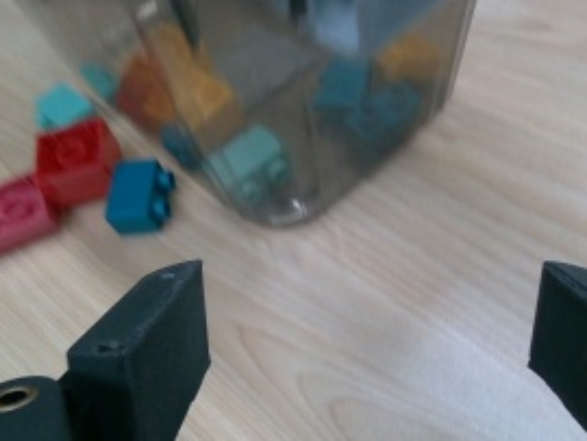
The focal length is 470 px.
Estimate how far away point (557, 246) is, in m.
0.19
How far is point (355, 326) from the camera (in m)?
0.18
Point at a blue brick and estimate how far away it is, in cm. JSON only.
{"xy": [142, 181], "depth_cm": 20.7}
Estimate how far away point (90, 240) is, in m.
0.21
